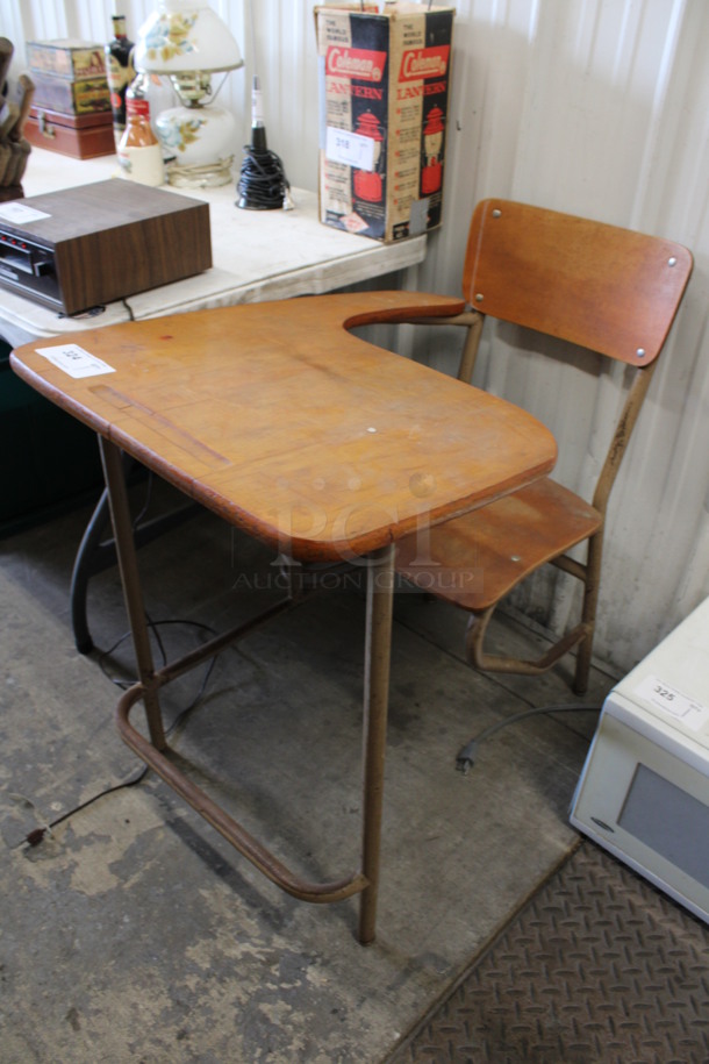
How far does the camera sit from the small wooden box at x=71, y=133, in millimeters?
Roughly 2513 millimeters.
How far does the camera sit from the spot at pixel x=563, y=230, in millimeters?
Roughly 1953 millimeters.
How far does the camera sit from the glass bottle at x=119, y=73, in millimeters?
Roughly 2401 millimeters.
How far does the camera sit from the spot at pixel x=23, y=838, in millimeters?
Roughly 1932 millimeters.
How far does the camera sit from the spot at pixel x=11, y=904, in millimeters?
Roughly 1842 millimeters.
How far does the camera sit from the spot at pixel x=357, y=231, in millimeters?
Roughly 2138 millimeters.
